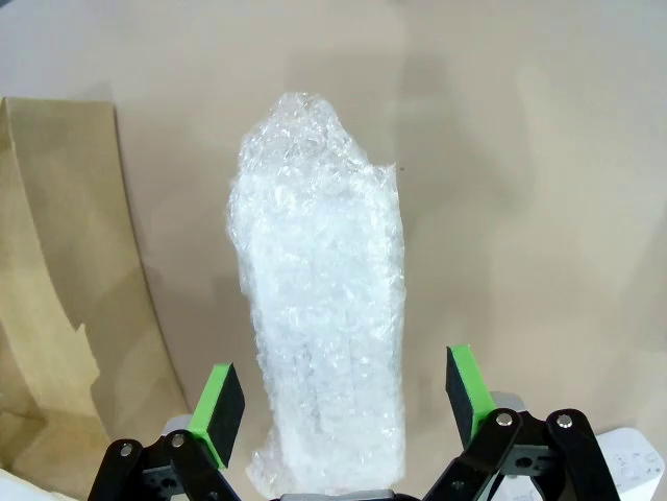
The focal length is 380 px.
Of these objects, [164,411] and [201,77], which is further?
[164,411]

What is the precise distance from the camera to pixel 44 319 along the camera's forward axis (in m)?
0.227

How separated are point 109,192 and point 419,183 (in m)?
0.166

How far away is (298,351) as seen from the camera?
13.3cm

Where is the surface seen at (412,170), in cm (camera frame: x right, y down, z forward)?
(3.9, -4.4, 18.9)

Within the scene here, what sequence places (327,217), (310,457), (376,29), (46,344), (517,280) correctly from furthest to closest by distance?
(46,344), (517,280), (376,29), (310,457), (327,217)

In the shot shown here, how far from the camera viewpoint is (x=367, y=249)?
12.2 centimetres

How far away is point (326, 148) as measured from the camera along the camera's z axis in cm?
11.1

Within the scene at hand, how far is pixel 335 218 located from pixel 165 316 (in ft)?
0.512

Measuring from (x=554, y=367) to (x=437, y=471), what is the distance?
0.116 m

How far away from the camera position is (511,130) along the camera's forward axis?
179 millimetres

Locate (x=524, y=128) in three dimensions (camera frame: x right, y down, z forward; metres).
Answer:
(0.100, -0.068, 0.178)

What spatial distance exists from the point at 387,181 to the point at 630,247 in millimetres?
188

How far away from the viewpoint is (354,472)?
0.494ft

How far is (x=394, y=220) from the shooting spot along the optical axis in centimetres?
12.2

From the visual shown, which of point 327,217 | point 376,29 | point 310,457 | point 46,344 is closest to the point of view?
point 327,217

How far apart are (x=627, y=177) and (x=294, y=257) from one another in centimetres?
20.5

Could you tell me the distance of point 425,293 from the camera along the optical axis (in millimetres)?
207

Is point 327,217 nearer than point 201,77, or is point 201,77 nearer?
point 327,217

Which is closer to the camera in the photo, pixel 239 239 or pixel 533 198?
pixel 239 239

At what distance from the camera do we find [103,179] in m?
0.173

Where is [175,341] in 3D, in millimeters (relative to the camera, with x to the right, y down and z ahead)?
(-104, 55, 225)

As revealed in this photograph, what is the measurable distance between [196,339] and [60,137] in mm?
144
